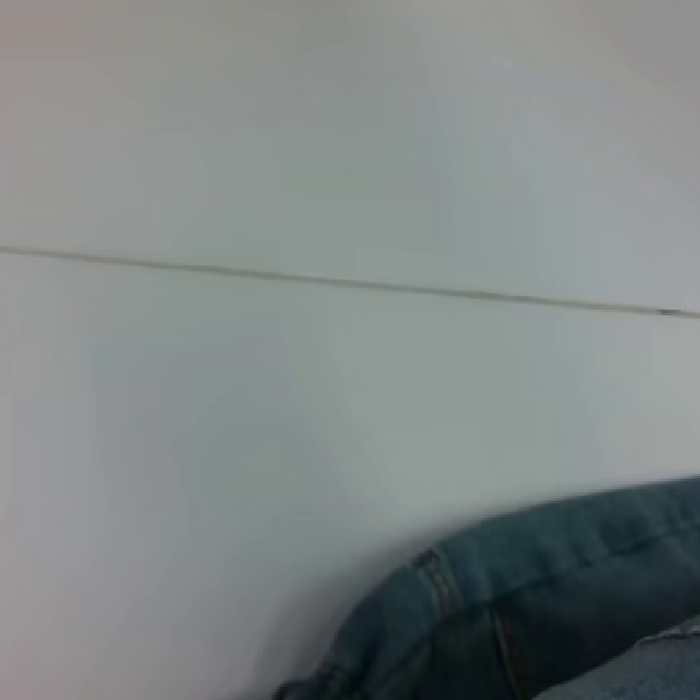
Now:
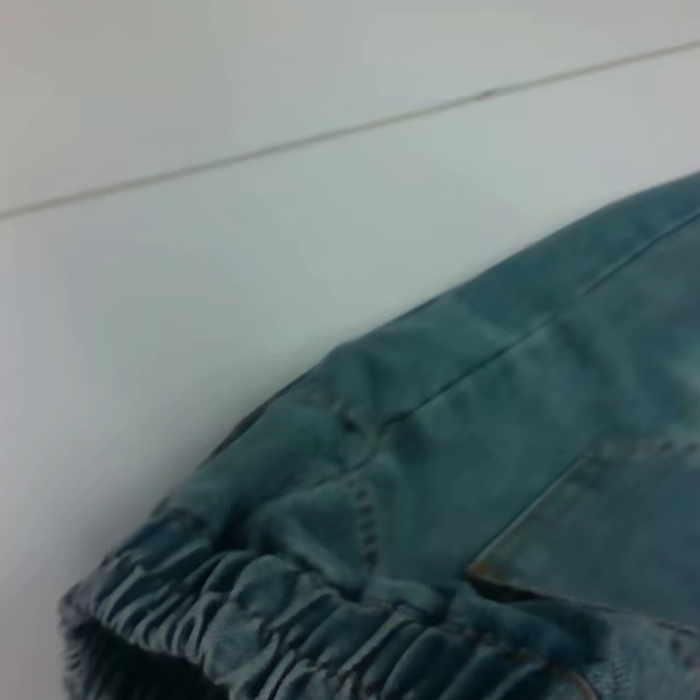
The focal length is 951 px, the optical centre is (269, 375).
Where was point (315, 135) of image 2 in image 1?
[479, 299]
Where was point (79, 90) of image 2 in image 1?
[286, 190]
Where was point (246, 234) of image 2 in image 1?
[403, 365]
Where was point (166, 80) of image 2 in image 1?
[361, 207]
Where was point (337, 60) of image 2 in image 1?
[510, 240]
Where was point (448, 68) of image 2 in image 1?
[605, 280]
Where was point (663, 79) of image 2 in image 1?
out of view
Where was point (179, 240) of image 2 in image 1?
[344, 350]
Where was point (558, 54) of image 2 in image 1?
out of view
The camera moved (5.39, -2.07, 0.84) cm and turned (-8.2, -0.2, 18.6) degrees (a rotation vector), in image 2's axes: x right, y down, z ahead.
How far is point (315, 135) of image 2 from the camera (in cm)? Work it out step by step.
Same point in image 1: (479, 299)
Lens distortion: small
With the camera's turn undone = (479, 299) rotated by (8.2, 0.2, -18.6) degrees = (430, 96)
Shift in x = 430 - 315 = 115 px
Pixels from centre = 430 - 269 = 161 px
Depth = (focal length · move right - pixels from centre · move ahead) / shift = (951 · 5.39 - 161 · 0.84) / 115 = (5125.89 - 135.24) / 115 = 4990.65 / 115 = 43.4 cm
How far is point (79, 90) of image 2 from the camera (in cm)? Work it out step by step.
Same point in image 1: (286, 190)
Lens distortion: small
With the camera's turn undone = (286, 190) rotated by (8.2, 0.2, -18.6) degrees = (205, 50)
Shift in x = 205 - 79 = 126 px
Pixels from centre = 205 - 269 = -64 px
Depth = (focal length · move right - pixels from centre · move ahead) / shift = (951 · 5.39 - (-64) · 0.84) / 126 = (5125.89 - (-53.76)) / 126 = 5179.65 / 126 = 41.1 cm
